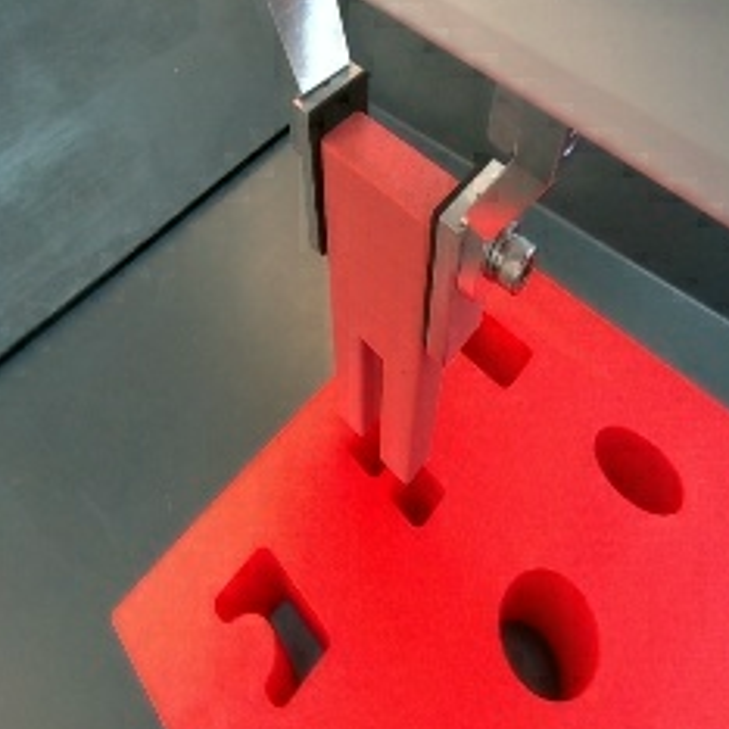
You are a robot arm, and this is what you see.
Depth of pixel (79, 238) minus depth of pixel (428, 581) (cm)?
14.7
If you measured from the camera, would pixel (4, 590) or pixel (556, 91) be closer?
pixel (556, 91)
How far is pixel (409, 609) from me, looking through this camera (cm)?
17.9
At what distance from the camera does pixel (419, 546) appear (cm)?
19.0
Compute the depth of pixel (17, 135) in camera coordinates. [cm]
31.7
